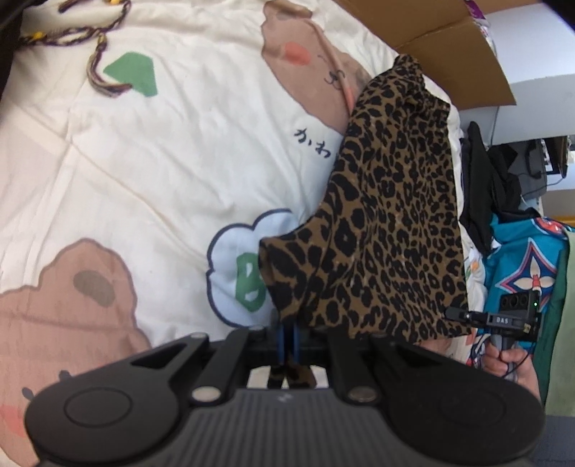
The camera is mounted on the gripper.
Q: Where along the depth axis is the bed quilt at (x=161, y=161), counting from the camera?
A: 0.165 m.
Q: depth from camera for the point at (x=354, y=74)
A: 0.271 m.
Q: Of the point at (x=257, y=80) and the leopard-print garment at (x=391, y=230), which one is farther from the camera?
A: The leopard-print garment at (x=391, y=230).
Q: By what amount is the point at (x=438, y=217) deeper than the point at (x=123, y=144)?
A: 0.225 m.
Q: Q: distance between the point at (x=277, y=61) and the bed quilt at (x=161, y=161)?
A: 0.159 m.
Q: Which is at less depth: the point at (x=279, y=52) or the point at (x=216, y=366)?
A: The point at (x=216, y=366).
Q: How far is it from the leopard-print garment at (x=391, y=230) over to the point at (x=438, y=217)?
A: 0.126 m.
